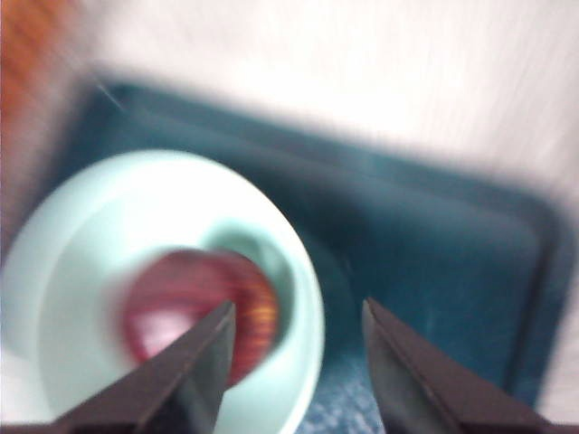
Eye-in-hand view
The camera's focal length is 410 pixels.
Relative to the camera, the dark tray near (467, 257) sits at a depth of 7.1 in.
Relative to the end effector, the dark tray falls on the right.
